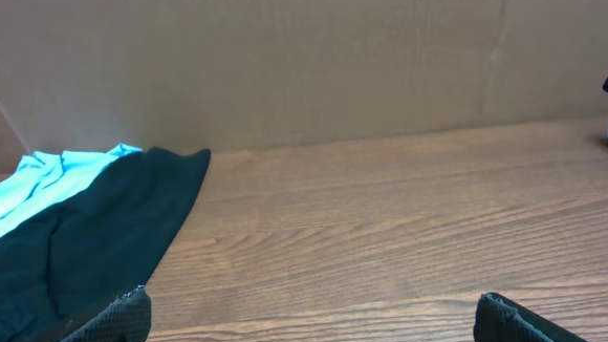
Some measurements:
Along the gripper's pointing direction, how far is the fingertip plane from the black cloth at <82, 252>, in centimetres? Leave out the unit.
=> 22
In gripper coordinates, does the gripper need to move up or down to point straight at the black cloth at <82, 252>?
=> down
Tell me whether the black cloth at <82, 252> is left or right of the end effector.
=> left
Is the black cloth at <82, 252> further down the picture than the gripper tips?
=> no
